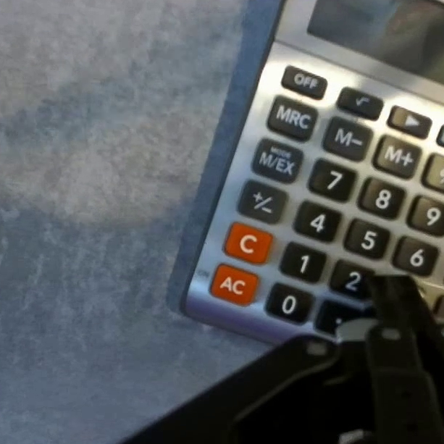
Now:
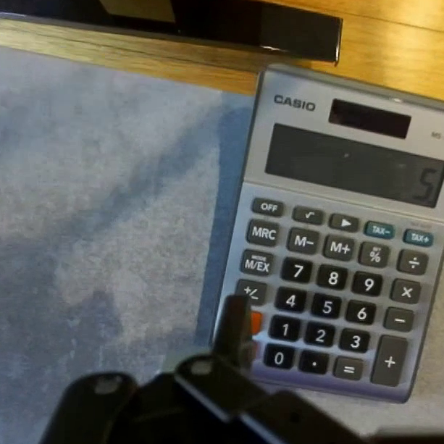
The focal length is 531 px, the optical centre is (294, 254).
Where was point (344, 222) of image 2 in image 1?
[410, 119]
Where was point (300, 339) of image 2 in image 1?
[324, 282]
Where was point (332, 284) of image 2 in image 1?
[381, 208]
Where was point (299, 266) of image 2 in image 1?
[337, 175]
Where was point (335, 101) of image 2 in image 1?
out of view
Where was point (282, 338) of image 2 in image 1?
[298, 277]
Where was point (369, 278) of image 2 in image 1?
[434, 208]
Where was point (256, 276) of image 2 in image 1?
[273, 180]
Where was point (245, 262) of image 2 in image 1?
[261, 156]
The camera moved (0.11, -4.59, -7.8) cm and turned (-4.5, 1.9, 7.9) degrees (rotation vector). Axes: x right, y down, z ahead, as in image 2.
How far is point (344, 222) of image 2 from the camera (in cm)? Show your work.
In image 1: (410, 119)
Lens distortion: small
Corrected for the turn = (410, 119) rotated by (4.5, -1.9, -7.9) degrees = (371, 61)
Parallax in y = 61 - 222 = -161 px
Pixels from centre = 61 - 254 = -193 px
Depth = (focal length · move down - pixels from centre · move ahead) / parallax = (531 · (-4.59) - (-193) · (-7.8)) / (-161) = (-2437.29 - 1505.4) / (-161) = -3942.69 / (-161) = 24.5 cm
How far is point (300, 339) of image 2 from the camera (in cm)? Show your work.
In image 1: (324, 282)
Lens distortion: small
Corrected for the turn = (324, 282) rotated by (4.5, -1.9, -7.9) degrees = (307, 237)
Parallax in y = 237 - 339 = -102 px
Pixels from centre = 237 - 254 = -17 px
Depth = (focal length · move down - pixels from centre · move ahead) / parallax = (531 · (-4.59) - (-17) · (-7.8)) / (-102) = (-2437.29 - 132.6) / (-102) = -2569.89 / (-102) = 25.2 cm
